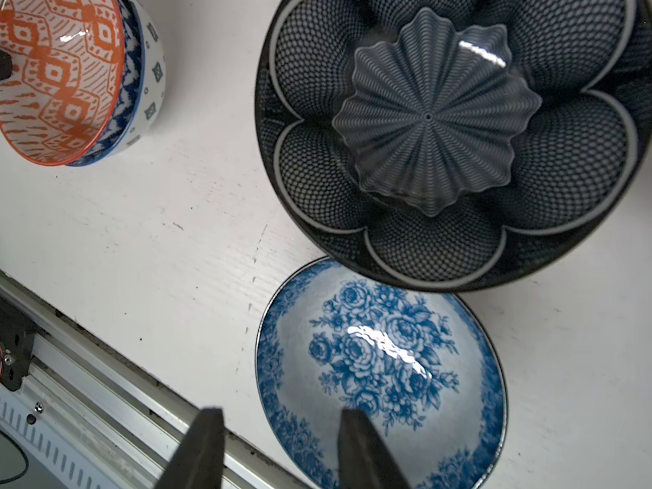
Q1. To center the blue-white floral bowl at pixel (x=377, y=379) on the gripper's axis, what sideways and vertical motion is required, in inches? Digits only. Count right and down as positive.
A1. (2.4, 3.9)

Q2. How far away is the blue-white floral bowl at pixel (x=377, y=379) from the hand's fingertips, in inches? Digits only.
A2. 6.1

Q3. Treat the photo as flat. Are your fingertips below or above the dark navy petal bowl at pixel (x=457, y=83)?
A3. below

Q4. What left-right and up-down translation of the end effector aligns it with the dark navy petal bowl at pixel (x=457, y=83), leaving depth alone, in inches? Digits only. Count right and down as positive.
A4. (2.8, -2.2)

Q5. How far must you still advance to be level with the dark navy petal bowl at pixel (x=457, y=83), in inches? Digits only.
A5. 3.9

